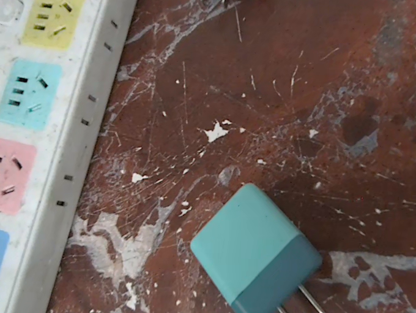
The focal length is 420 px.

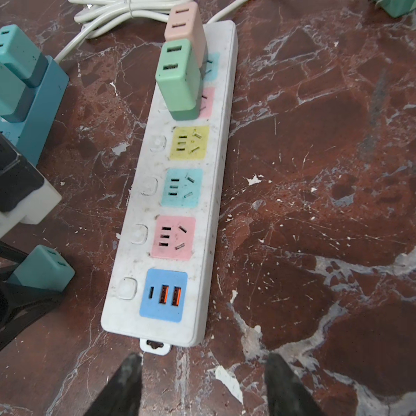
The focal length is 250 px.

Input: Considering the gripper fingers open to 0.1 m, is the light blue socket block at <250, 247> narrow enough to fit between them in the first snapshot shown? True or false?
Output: True.
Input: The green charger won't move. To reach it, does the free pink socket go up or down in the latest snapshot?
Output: Up.
